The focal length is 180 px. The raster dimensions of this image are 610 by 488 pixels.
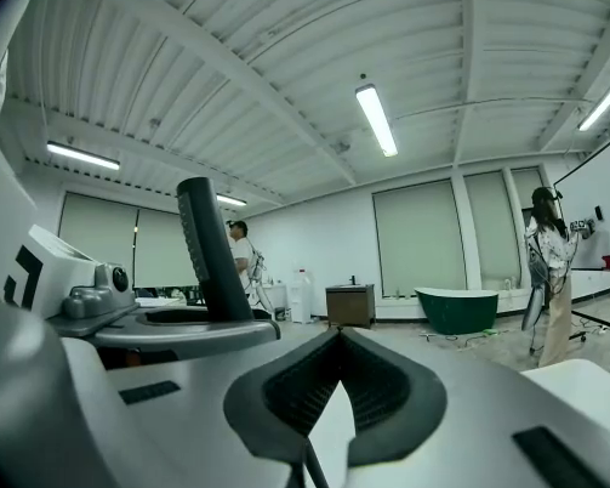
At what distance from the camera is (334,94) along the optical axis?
2.61 meters

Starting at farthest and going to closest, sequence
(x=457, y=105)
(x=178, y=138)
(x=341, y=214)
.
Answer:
(x=341, y=214) > (x=178, y=138) > (x=457, y=105)

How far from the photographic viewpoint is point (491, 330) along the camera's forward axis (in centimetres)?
220.4

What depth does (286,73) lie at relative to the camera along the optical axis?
2.25 meters

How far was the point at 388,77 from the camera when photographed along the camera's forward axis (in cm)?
211.6

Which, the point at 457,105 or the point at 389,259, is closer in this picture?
the point at 457,105

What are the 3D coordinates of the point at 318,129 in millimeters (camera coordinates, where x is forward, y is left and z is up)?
(3481, -221, 2440)

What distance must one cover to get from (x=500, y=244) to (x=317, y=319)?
545.9cm

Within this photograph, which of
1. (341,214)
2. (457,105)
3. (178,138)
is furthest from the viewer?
(341,214)

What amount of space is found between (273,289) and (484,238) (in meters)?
6.08

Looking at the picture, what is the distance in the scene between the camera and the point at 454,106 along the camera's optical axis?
217.9 cm

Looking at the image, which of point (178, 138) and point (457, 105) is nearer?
point (457, 105)

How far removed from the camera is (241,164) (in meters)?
4.74

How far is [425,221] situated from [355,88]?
142.91 inches

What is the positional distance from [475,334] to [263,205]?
723.9 cm

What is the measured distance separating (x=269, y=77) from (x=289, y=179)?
125.44 inches

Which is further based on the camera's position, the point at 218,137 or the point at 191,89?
the point at 218,137

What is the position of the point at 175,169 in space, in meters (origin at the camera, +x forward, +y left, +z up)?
(4.260, 3.510, 1.897)

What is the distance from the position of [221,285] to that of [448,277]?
17.004 ft

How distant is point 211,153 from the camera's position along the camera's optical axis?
4244 millimetres

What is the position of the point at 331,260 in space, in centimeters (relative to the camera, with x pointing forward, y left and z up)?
(535.1, -78.0, -49.1)

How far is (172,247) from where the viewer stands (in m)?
6.17

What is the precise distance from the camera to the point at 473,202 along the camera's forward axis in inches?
137.07
